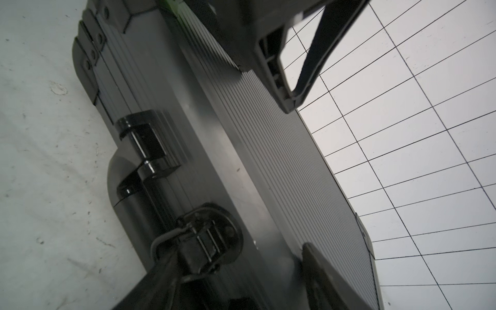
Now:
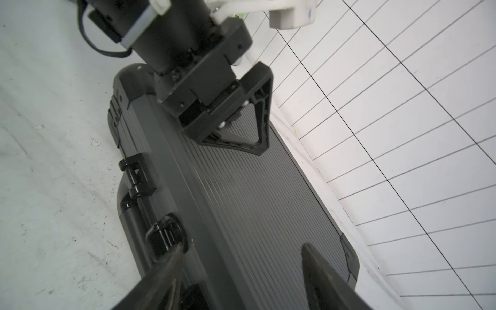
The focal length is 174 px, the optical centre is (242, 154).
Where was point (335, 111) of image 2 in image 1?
[327, 92]
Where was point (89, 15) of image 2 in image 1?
moved
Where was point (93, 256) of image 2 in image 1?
[77, 264]
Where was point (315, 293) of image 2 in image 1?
on the gripper
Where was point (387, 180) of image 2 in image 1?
[368, 160]
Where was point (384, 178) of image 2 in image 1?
[366, 159]
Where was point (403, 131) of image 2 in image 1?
[388, 115]
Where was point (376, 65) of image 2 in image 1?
[372, 47]
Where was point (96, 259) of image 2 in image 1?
[83, 267]
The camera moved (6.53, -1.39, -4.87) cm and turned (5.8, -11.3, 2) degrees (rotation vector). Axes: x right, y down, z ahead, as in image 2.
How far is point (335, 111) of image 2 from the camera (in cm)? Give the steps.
In image 1: (327, 92)
Lens distortion: small
Corrected for the turn = (327, 92) rotated by (-5.8, 11.3, -2) degrees = (369, 101)
Parallax in x = 369 − 335 = 34 px
Pixels from centre = 369 − 242 = 127 px
Depth = (focal length × move right − pixels from centre × move ahead) / parallax = (174 × 6.53 − 127 × (-4.87)) / 34 = (1136.22 − (-618.49)) / 34 = 1754.71 / 34 = 51.6 cm
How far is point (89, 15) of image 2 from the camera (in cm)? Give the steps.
In image 1: it moved, so can't triangulate
Depth by eye ≈ 10.2 cm
